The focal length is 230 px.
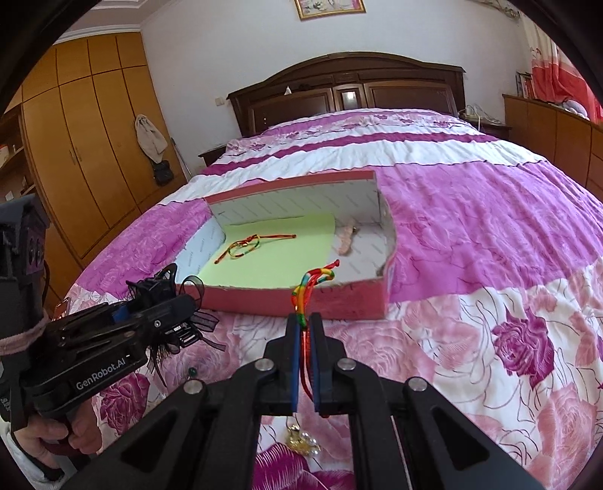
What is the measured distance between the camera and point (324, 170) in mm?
537

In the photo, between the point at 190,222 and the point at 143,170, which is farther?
the point at 143,170

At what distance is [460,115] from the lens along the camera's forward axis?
4.034 ft

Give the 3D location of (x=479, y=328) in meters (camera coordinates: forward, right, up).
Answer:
(0.156, 0.159, -0.059)

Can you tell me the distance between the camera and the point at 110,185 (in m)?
1.37

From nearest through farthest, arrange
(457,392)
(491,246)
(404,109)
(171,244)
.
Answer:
(457,392) → (491,246) → (171,244) → (404,109)

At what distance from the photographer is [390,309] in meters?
0.20

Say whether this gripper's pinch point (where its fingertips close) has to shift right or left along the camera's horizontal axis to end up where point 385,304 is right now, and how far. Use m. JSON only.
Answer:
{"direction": "right", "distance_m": 0.072}

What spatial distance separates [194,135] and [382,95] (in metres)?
1.81

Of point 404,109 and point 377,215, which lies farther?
point 404,109

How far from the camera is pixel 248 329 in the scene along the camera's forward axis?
223 mm

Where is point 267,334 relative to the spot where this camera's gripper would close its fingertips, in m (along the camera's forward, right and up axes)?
(0.084, -0.034, -0.033)

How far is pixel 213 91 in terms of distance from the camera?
1.60 metres

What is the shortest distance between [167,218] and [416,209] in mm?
619

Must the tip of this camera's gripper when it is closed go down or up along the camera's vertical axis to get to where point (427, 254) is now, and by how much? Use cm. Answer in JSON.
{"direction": "up", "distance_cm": 4.5}

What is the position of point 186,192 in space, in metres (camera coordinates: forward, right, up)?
(0.727, -0.414, 0.250)

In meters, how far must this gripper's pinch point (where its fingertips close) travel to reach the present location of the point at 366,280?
0.07

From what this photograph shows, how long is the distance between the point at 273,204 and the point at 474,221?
303 millimetres

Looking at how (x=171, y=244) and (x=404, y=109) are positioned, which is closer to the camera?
(x=171, y=244)

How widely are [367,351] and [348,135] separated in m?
0.94

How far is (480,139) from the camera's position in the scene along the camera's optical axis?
641mm

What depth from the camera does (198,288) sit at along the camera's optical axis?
0.23 metres

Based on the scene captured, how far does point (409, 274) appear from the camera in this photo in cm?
22.5

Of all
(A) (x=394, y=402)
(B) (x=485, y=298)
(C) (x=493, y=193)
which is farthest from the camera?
(C) (x=493, y=193)

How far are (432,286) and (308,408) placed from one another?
0.16 metres

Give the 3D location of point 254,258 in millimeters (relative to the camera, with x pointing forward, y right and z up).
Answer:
(322, -67, 6)

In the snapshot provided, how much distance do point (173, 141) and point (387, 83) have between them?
216.0 centimetres
